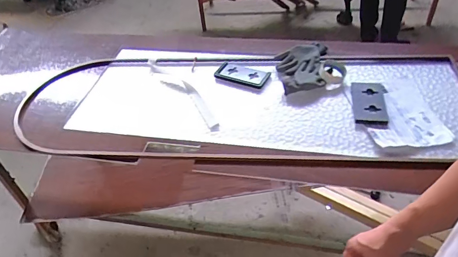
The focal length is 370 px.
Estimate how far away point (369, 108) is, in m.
1.088
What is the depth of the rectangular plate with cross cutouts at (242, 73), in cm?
124.6
